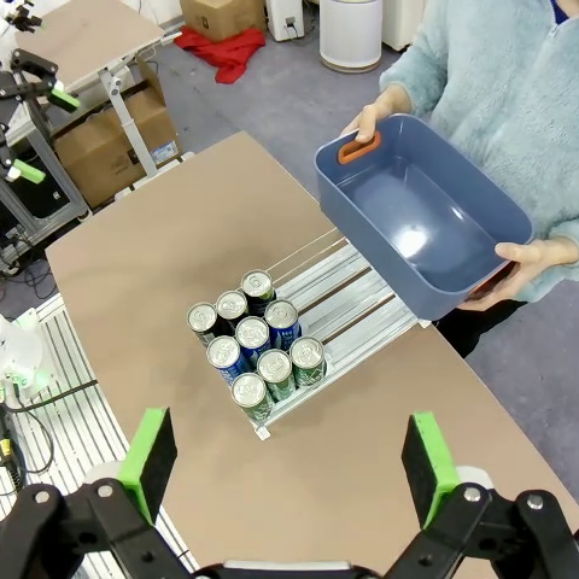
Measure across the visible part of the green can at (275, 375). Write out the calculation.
True size ≈ 4.6 cm
Edge pixels: (266, 381), (293, 364)
Size in pixels = √((293 − 266)² + (381 − 364)²) = 32 px
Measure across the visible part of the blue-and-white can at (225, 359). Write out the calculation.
True size ≈ 4.6 cm
Edge pixels: (216, 367), (240, 349)
Size in pixels = √((240 − 216)² + (367 − 349)²) = 30 px
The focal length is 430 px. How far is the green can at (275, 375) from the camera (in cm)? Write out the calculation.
Distance = focal length × true size / size in pixels = 430 × 4.6 / 32 = 61.8 cm
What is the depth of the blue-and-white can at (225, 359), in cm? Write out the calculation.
Distance = focal length × true size / size in pixels = 430 × 4.6 / 30 = 65.9 cm
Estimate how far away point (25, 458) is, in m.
0.88
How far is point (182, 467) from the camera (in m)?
0.72
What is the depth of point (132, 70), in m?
2.23
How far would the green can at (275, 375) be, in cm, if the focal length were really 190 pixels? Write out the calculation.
Distance = focal length × true size / size in pixels = 190 × 4.6 / 32 = 27.3 cm
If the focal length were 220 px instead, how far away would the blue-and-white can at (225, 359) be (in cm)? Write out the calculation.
Distance = focal length × true size / size in pixels = 220 × 4.6 / 30 = 33.7 cm
